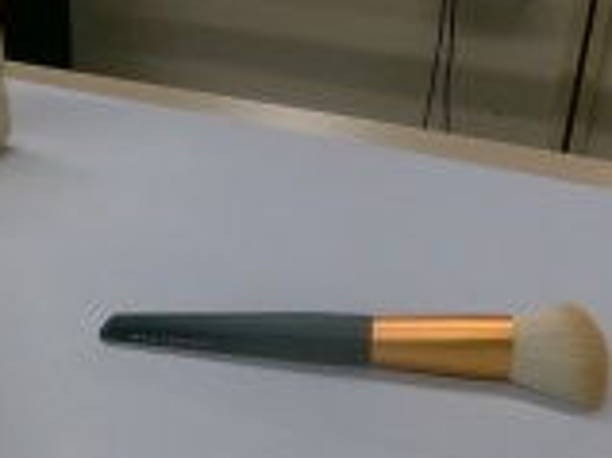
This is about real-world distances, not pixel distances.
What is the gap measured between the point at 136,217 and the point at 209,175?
0.061m

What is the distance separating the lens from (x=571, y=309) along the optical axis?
10.92 inches

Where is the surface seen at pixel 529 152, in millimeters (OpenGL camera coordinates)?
(139, 47, -542)

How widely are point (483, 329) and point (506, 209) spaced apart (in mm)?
146

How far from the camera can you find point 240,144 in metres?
0.487

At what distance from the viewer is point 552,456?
9.90 inches

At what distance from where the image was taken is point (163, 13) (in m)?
1.695

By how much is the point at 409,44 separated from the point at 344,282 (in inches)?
50.02

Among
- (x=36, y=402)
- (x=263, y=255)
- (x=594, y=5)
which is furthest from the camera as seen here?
(x=594, y=5)

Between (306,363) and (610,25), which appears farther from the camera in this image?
(610,25)

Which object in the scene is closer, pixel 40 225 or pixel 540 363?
pixel 540 363

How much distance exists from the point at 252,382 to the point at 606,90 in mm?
1330

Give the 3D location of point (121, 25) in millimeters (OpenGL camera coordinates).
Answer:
(-384, 418, -1739)

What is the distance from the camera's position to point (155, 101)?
0.605m

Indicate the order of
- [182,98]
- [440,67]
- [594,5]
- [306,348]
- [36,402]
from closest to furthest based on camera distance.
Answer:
[36,402], [306,348], [182,98], [594,5], [440,67]

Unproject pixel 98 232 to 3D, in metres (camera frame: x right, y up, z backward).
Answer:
(-0.096, -0.002, -0.378)

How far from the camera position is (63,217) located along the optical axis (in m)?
0.391

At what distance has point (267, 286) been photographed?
338mm

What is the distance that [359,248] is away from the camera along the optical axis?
14.62 inches

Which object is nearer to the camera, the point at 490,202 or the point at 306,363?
the point at 306,363

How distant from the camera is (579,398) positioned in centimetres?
27.2

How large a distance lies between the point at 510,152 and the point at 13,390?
365 mm

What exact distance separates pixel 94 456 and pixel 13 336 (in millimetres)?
76
